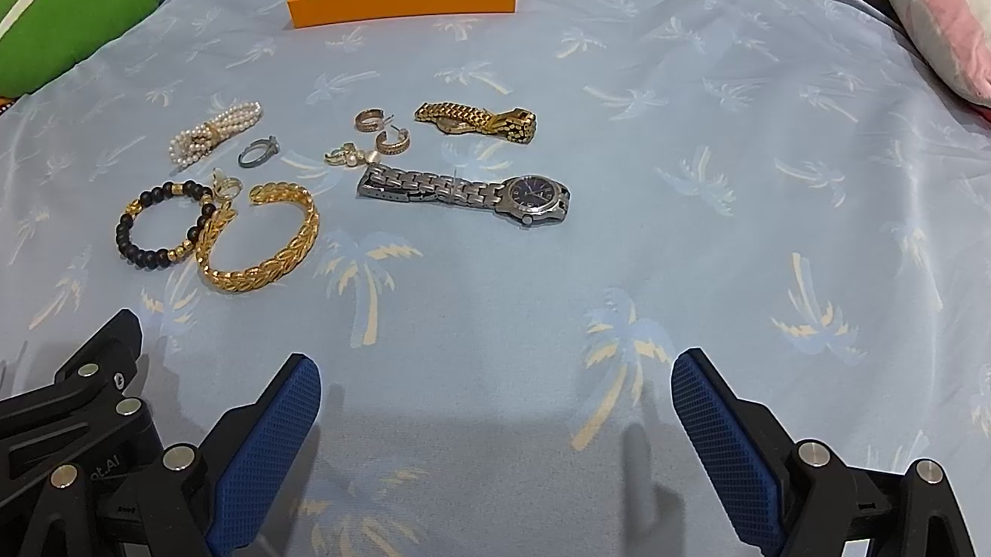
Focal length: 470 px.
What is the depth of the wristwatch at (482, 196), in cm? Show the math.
Real span ≈ 9.2 cm
Edges: (357, 188), (568, 203)
Span in the image = √((568 - 357)² + (203 - 188)²) = 212 px
Depth = focal length × real span / span in the image = 470 × 9.2 / 212 = 20.4 cm
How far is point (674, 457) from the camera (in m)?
0.121
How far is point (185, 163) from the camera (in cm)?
22.4
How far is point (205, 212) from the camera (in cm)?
19.2
